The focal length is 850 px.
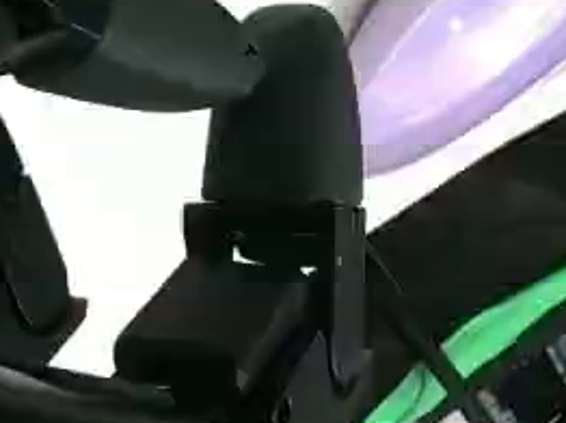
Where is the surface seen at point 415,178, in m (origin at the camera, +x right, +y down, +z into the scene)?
(0.087, -0.022, 0.564)

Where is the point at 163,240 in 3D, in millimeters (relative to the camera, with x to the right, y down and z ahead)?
(-53, 13, 370)

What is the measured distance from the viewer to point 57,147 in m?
0.254

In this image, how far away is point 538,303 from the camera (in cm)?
102.3

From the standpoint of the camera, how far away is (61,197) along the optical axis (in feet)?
0.925

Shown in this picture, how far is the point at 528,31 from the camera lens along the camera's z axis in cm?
41.7

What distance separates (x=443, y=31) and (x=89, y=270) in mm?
183

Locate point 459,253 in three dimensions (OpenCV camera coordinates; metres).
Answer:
(0.197, 0.048, 0.966)

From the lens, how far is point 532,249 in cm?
97.2

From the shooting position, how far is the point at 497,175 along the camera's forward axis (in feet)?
3.253

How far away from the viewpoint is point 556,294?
3.419 ft

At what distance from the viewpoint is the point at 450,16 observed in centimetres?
36.7

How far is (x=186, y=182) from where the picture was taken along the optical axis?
33.6 centimetres
